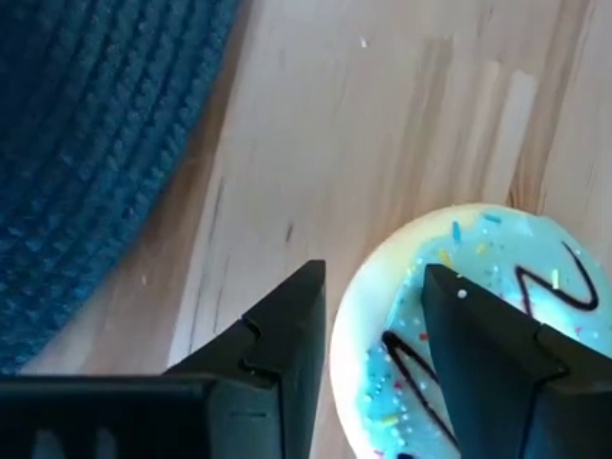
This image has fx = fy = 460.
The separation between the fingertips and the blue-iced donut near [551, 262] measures 0.043 metres.
